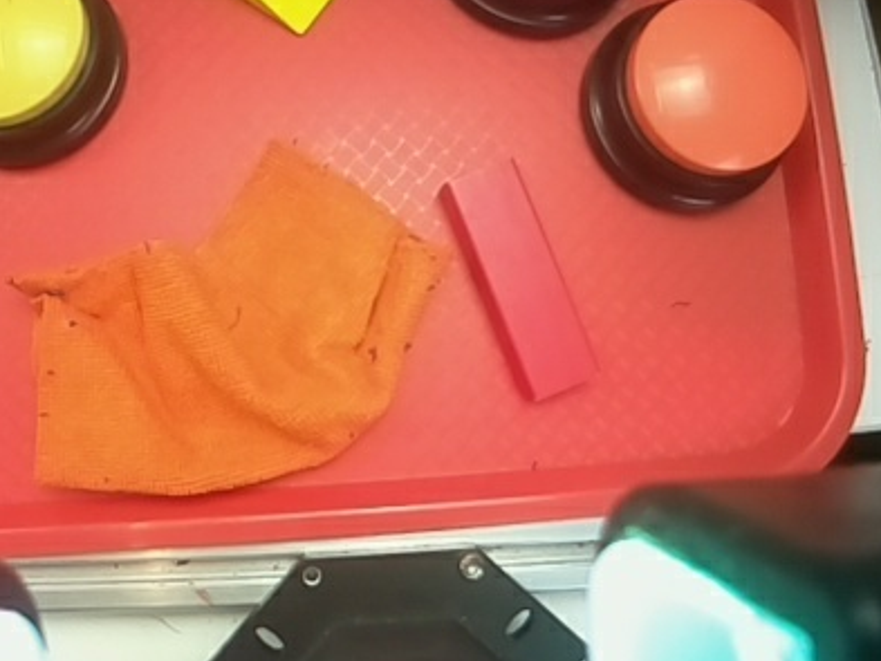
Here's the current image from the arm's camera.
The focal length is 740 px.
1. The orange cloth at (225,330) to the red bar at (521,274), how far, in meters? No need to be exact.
Looks like 0.12 meters.
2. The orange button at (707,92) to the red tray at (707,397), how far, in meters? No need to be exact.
Looks like 0.12 meters.
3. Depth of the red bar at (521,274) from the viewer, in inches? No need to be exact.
The depth is 11 inches.
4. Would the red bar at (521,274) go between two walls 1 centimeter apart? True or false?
false
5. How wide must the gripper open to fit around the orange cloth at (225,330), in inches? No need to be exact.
Around 4 inches across.
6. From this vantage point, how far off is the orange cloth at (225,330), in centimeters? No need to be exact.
28 centimeters.
